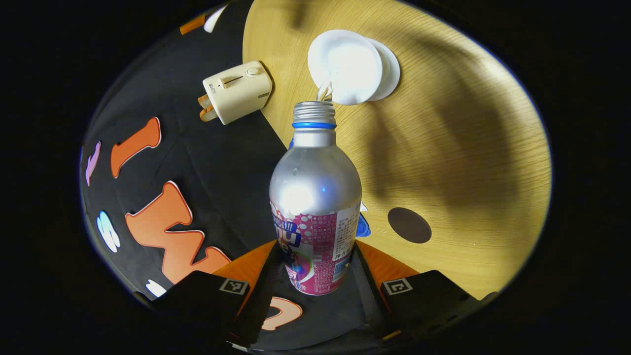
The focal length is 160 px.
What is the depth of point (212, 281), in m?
0.057
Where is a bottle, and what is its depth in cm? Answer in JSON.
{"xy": [316, 184], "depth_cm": 8.2}
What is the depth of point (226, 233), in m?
0.344
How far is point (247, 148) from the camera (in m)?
0.417
